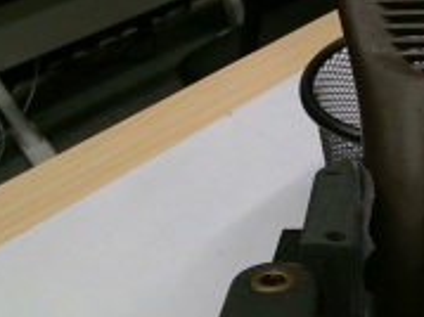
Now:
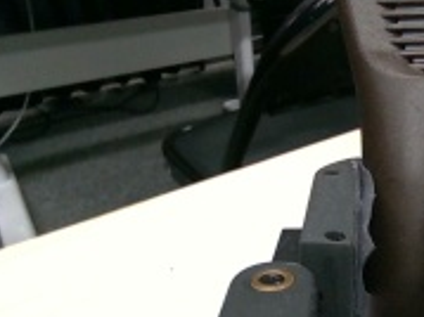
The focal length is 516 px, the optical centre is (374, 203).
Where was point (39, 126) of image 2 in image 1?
[52, 92]
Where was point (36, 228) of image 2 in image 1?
hidden
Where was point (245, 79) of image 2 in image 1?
[234, 6]
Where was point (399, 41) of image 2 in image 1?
moved
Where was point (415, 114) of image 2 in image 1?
moved
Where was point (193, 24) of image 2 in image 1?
out of view
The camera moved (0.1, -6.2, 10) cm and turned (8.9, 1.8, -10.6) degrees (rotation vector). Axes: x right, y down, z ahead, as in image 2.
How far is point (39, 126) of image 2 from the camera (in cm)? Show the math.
Same point in image 1: (52, 92)
Lens distortion: too large to triangulate
Depth by eye: about 165.6 cm
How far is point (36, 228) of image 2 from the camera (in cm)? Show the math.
Same point in image 1: hidden, so can't triangulate
Depth by eye: about 126.2 cm
